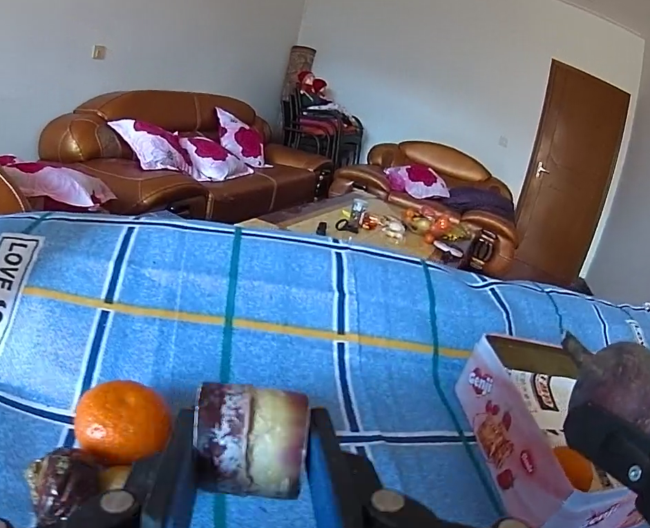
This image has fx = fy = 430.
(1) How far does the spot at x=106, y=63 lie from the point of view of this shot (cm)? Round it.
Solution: 221
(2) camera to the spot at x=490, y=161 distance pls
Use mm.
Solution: 3978
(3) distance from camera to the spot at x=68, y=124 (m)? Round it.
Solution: 1.94
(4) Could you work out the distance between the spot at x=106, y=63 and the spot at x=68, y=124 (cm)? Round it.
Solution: 58
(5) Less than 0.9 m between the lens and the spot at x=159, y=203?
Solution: no
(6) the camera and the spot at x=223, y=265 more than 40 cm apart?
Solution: no
